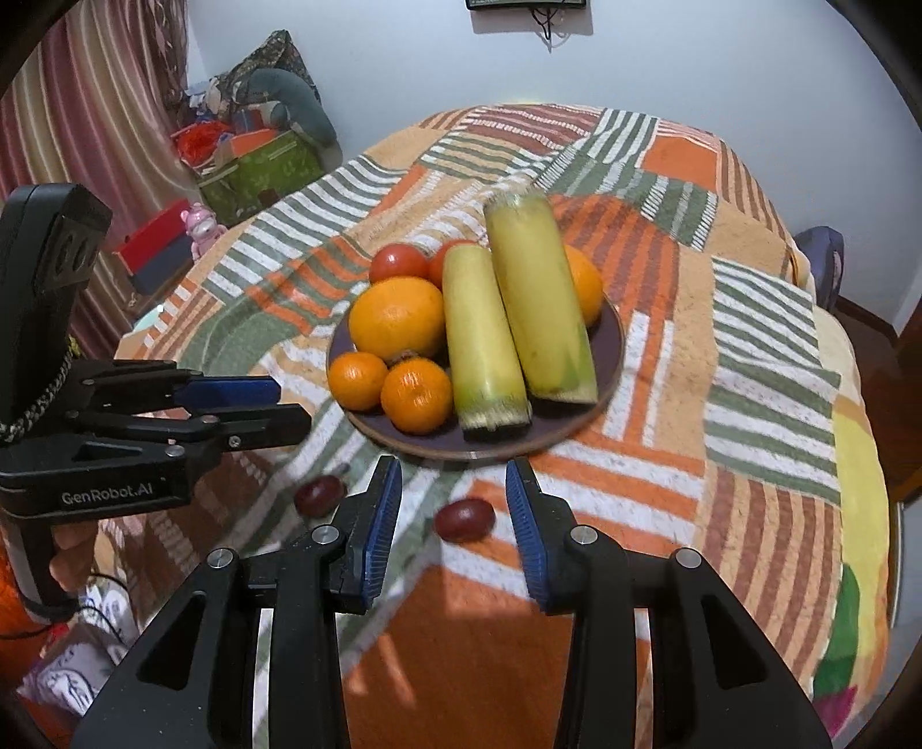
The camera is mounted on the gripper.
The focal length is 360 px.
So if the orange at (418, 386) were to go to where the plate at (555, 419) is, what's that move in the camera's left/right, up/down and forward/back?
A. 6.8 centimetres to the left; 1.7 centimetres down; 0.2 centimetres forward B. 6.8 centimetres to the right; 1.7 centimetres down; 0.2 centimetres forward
B
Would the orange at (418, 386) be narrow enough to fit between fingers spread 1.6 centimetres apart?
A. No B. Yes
A
